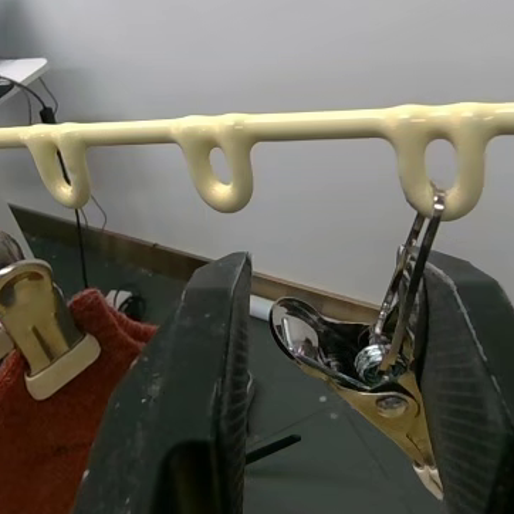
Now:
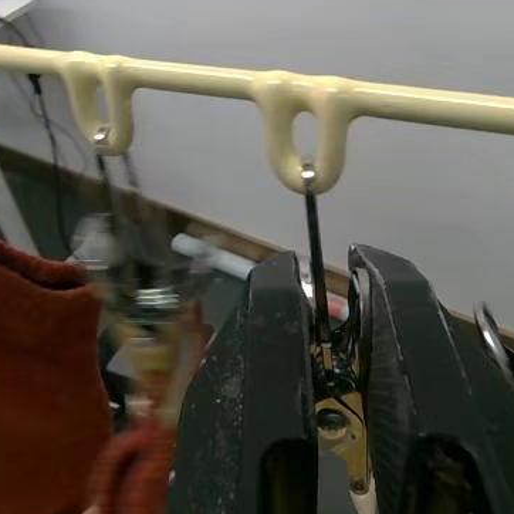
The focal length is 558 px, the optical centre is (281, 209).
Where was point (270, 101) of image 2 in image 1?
moved
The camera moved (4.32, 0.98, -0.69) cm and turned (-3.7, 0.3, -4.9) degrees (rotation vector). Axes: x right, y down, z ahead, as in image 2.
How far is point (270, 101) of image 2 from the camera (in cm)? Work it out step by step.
Same point in image 1: it moved, so can't triangulate
Depth ≈ 10.9 cm
